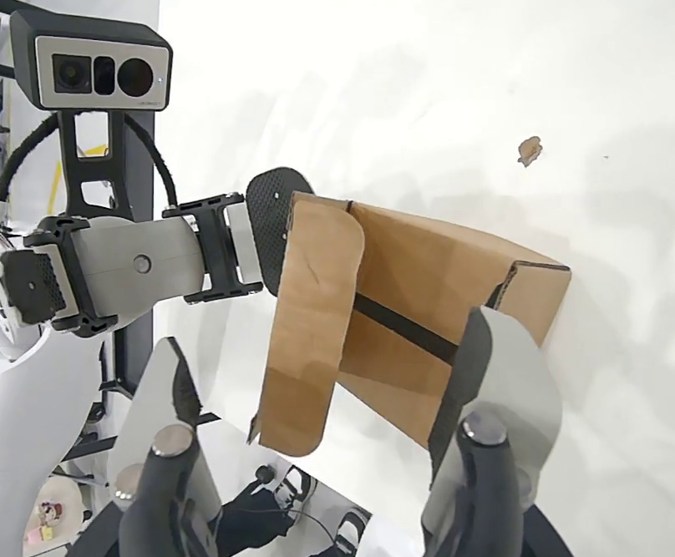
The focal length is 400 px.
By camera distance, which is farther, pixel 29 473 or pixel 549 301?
pixel 29 473

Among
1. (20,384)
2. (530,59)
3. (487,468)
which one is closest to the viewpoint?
(487,468)

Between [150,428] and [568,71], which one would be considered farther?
[568,71]

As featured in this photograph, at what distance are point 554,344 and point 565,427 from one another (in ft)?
0.139

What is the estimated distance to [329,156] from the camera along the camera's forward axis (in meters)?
0.305

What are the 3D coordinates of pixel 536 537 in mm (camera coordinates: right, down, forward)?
(38, 50, 72)

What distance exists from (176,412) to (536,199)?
0.197 m

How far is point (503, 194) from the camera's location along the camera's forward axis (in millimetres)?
222

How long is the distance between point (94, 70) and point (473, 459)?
0.230m

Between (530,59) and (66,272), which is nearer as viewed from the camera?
(66,272)

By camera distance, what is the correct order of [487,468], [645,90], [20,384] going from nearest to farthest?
[487,468] → [645,90] → [20,384]

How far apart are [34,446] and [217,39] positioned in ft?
1.277

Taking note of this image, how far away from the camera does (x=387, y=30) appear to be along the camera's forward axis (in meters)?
0.272

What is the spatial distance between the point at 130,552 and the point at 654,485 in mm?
214

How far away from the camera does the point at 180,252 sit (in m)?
0.216

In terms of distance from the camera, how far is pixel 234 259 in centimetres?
22.4

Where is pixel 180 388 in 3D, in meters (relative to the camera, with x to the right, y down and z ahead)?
(-0.039, 0.028, 0.097)

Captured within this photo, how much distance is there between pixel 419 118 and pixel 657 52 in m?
0.122

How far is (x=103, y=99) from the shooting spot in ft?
0.668

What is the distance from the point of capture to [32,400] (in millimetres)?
283

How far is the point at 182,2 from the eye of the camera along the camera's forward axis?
433 millimetres

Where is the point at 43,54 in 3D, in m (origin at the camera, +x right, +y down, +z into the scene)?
(-0.129, -0.098, 0.176)

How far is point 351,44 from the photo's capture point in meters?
0.291
